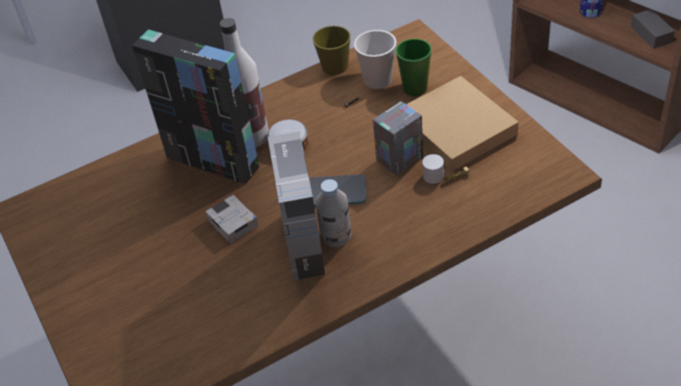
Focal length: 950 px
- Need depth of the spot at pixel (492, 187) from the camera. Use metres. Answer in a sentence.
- The z-distance from the camera to the spot at pixel (492, 187) is 1.89 metres.
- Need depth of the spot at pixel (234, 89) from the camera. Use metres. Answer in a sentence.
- The z-distance from the camera to the spot at pixel (234, 89) is 1.81 metres.
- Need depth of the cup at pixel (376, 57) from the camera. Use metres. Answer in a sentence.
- The z-distance from the camera to the cup at pixel (376, 57) is 2.05 metres.
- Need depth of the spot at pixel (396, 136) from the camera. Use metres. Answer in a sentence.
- The z-distance from the camera to the spot at pixel (396, 136) is 1.87 metres.
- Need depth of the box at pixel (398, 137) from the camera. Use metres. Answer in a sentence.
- The z-distance from the camera to the box at pixel (398, 137) is 1.87 metres.
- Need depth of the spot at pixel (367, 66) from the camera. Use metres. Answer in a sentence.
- The z-distance from the camera to the spot at pixel (367, 66) is 2.08 metres.
